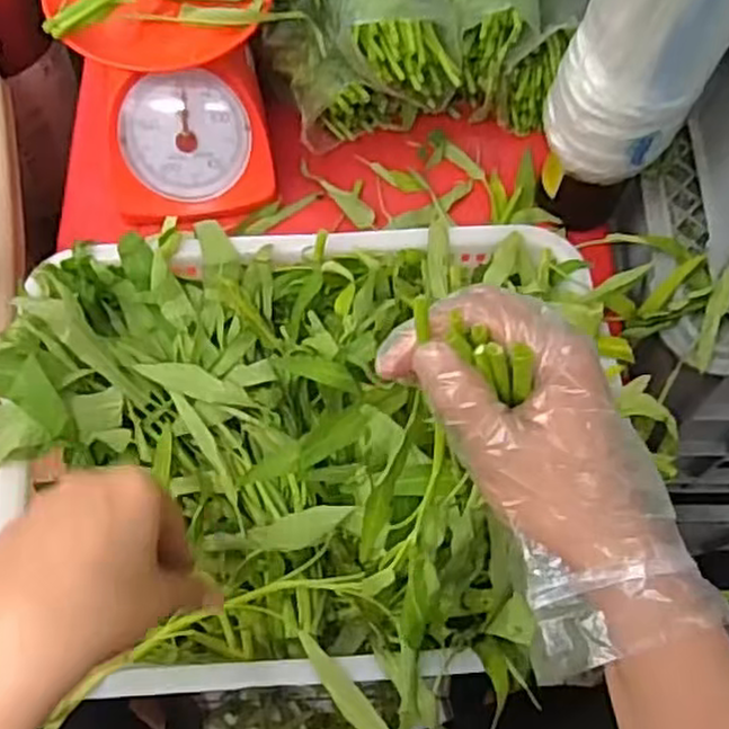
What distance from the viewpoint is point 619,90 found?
566mm

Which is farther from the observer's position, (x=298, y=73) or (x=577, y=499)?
(x=298, y=73)

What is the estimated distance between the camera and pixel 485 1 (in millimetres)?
659

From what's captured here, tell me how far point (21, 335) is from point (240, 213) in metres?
0.243

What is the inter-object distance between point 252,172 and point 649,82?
12.65 inches

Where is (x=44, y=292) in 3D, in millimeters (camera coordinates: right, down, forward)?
(-220, -48, 545)

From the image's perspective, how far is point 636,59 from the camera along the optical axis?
0.547 meters

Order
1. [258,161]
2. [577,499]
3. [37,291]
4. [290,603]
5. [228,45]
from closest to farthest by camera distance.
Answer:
[577,499] < [290,603] < [37,291] < [228,45] < [258,161]

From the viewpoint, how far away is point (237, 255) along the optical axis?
56.1 cm

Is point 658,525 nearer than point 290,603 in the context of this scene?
Yes

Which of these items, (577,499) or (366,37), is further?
(366,37)

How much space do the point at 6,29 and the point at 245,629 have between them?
0.659m

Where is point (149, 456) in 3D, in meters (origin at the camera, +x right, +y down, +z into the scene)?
(-0.140, 0.061, 0.508)

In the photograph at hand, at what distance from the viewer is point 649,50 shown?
1.769ft

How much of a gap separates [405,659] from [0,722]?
0.216m

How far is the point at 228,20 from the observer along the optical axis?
607mm

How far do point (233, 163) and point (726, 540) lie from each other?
0.740 m

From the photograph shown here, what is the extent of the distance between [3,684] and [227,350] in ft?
0.906

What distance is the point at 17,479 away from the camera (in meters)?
0.486

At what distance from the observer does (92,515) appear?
344mm

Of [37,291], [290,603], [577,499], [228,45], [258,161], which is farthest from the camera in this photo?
[258,161]

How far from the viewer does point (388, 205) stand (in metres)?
0.725

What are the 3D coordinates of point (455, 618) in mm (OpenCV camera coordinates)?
(53, 149, 458)
